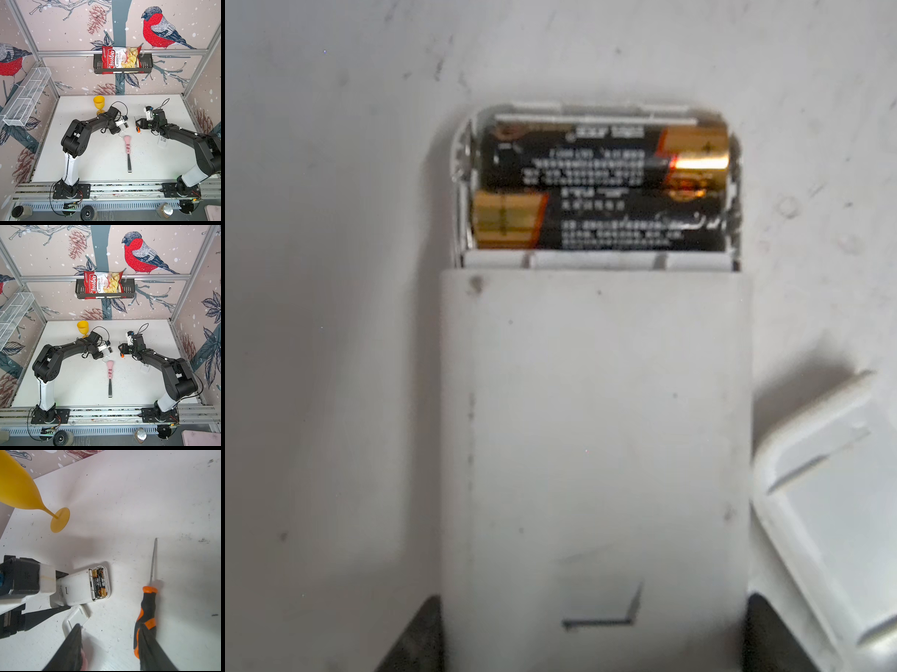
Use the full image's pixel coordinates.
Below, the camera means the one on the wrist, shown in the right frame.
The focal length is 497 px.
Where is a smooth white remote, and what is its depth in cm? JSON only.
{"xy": [595, 439], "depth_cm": 8.2}
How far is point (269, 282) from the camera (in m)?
0.109
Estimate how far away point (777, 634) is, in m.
0.081
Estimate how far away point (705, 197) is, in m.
0.085
